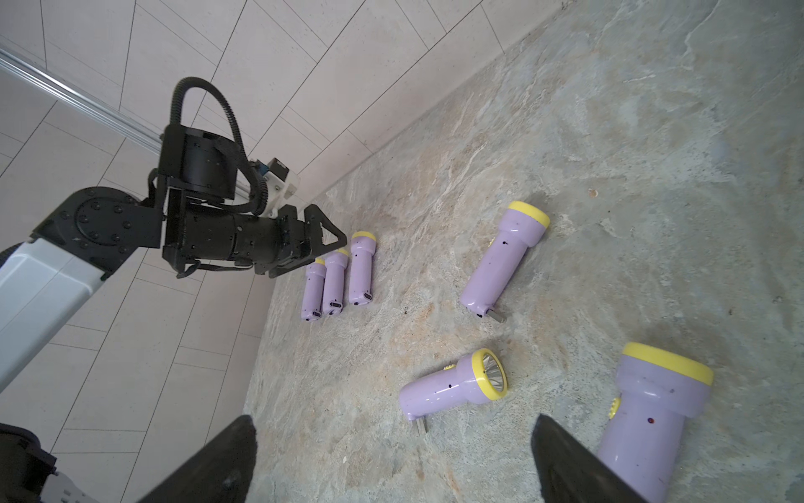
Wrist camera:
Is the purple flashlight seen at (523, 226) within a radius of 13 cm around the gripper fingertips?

no

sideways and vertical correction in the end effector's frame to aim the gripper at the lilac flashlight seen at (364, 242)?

The sideways and vertical offset from the gripper's axis to the lilac flashlight seen at (364, 242) is 51 mm to the left and 107 mm down.

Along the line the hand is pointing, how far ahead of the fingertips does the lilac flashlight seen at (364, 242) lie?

Approximately 423 mm.

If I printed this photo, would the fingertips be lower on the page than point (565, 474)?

No.

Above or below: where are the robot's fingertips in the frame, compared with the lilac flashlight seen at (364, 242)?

The robot's fingertips appear below the lilac flashlight seen at (364, 242) in the frame.

